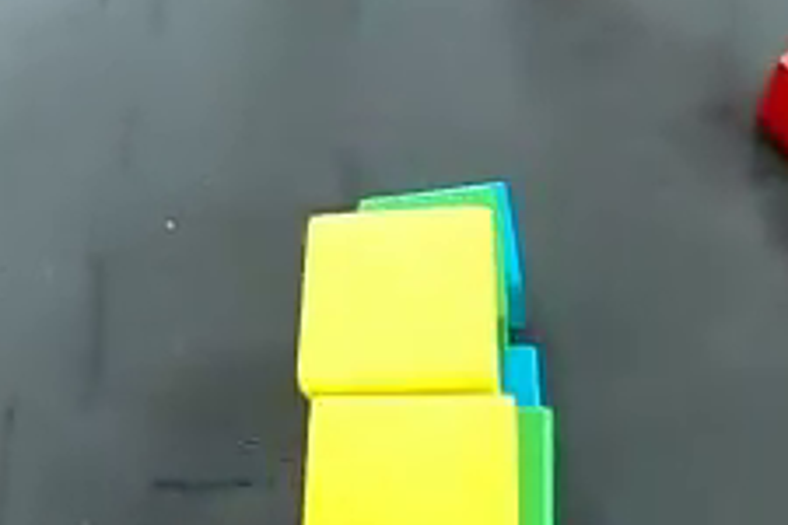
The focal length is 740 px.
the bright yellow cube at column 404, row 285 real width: 1.2 in
